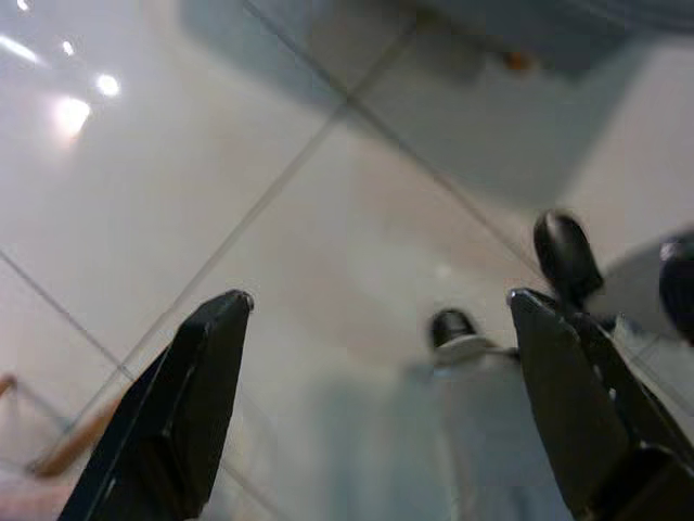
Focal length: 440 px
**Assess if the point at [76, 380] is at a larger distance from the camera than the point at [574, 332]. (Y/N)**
Y

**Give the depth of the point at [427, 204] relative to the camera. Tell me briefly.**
Roughly 66.4 centimeters from the viewpoint.

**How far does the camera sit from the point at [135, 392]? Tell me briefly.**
Estimated at 7.5 centimeters.

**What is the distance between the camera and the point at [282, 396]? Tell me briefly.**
Around 70.0 centimeters.

